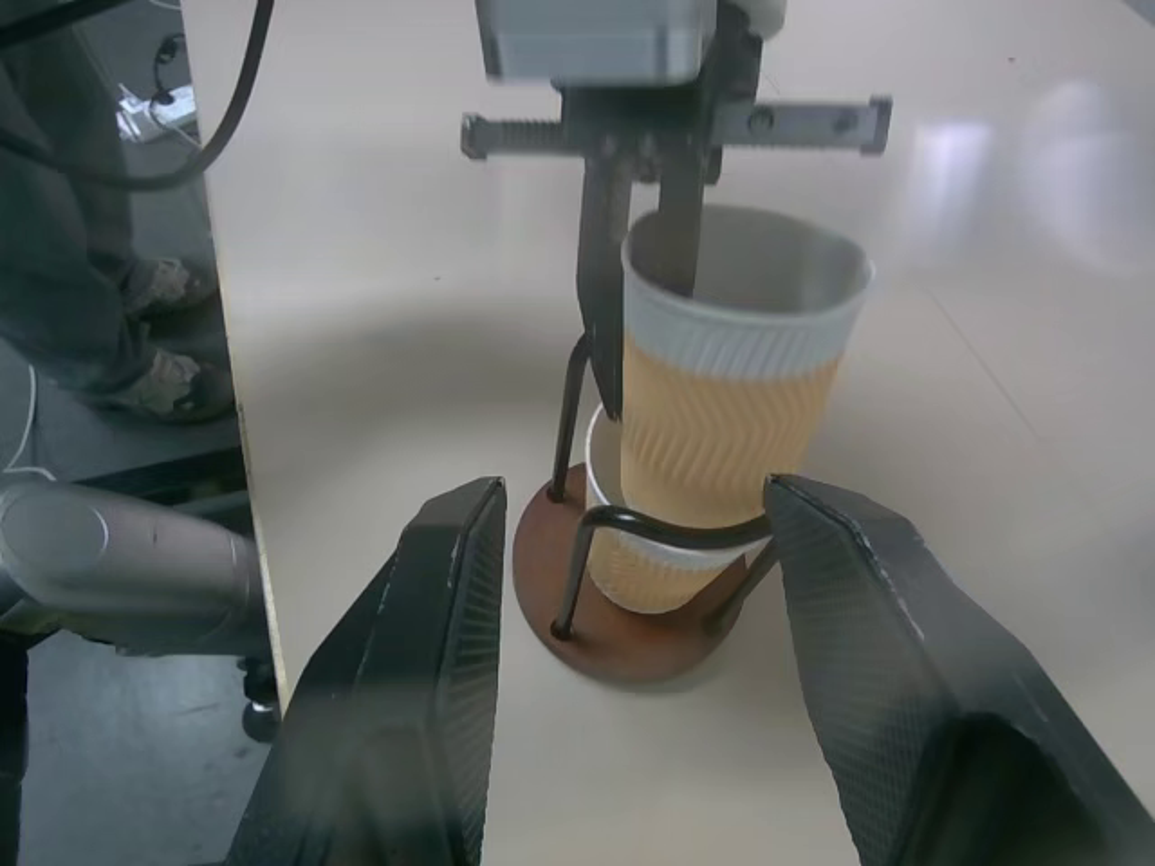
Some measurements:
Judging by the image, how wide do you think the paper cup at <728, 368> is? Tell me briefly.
About 0.06 m.
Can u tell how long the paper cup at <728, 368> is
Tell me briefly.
Around 0.09 m long.
